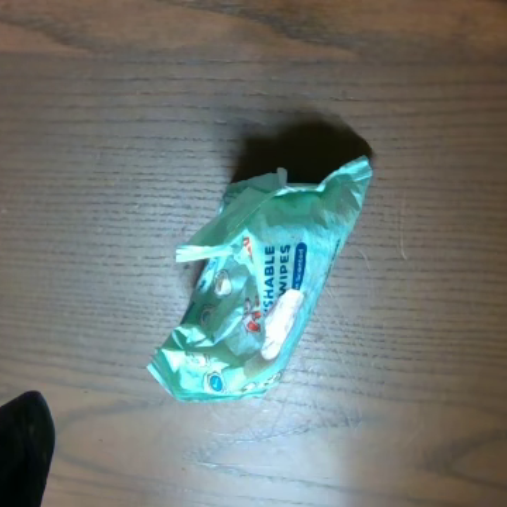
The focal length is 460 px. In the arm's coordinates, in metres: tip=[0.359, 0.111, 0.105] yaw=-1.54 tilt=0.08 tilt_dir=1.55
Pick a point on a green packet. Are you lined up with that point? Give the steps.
Green packet: at (273, 238)
Where the gripper would land: (284, 269)
Offset right in the picture ~ -0.004 m
Offset up in the picture ~ 0.011 m
Picture right, in the arm's axes = (cos(yaw), sin(yaw)) = (cos(-1.54), sin(-1.54)) = (0.031, -1.000)
Picture up, in the arm's axes = (-sin(yaw), cos(yaw)) = (1.000, 0.031)
Move = offset right * picture right + offset up * picture up = -0.004 * (0.031, -1.000) + 0.011 * (1.000, 0.031) = (0.011, 0.004) m
Target = tip + move = (0.359, 0.111) + (0.011, 0.004) = (0.370, 0.115) m
Distance to move = sqrt(0.011**2 + 0.004**2) = 0.012 m
Lined up (within 0.02 m)? 0.012 < 0.02, so yes
